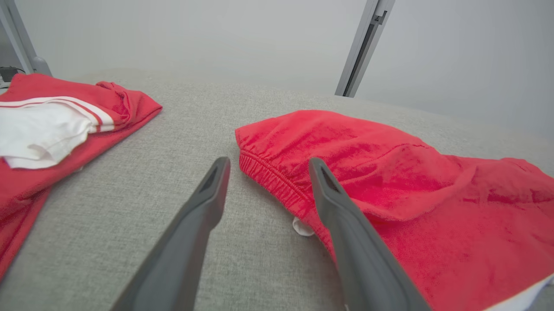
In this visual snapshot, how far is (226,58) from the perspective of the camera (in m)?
0.644

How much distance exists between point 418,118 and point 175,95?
38.1 cm

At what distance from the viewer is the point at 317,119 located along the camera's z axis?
19.7cm

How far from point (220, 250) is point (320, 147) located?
10.8 cm

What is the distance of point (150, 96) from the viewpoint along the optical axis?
280 mm

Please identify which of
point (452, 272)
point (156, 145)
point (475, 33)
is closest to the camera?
point (452, 272)

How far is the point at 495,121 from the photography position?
0.737 metres

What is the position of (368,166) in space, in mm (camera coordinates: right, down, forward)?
(69, 14, 160)

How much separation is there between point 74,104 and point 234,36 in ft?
1.653

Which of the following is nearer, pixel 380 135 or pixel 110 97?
pixel 380 135

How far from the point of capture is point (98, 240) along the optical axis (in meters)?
0.138

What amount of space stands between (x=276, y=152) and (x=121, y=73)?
1.119 ft

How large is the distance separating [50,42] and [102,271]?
879 millimetres

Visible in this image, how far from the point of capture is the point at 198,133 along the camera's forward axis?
0.771ft

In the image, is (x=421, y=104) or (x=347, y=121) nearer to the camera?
(x=347, y=121)

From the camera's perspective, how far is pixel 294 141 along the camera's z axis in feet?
0.583

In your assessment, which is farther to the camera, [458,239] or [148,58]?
[148,58]

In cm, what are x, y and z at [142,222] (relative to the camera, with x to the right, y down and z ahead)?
(-9.7, 5.3, 15.1)

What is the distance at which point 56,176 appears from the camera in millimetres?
153

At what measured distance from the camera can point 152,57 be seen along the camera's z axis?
2.128ft

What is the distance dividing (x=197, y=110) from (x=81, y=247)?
18.5cm

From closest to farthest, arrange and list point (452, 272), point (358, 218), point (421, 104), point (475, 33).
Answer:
1. point (358, 218)
2. point (452, 272)
3. point (475, 33)
4. point (421, 104)

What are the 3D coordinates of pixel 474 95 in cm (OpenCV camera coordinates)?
(66.7, -18.3, 68.9)
